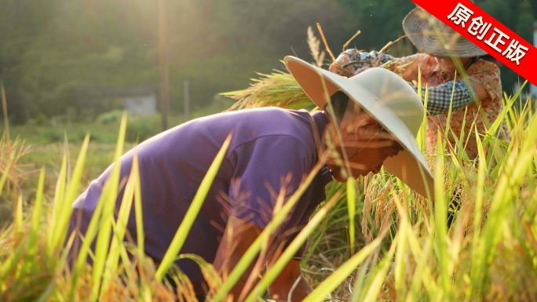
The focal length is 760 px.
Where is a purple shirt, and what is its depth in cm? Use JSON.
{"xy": [231, 185], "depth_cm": 167.2}
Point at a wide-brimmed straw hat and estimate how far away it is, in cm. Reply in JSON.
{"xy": [381, 108], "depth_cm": 174.0}
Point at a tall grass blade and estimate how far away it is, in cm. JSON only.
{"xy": [108, 212], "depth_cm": 127.1}
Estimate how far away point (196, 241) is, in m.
1.833
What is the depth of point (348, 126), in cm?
174.5
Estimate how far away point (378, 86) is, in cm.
180.0
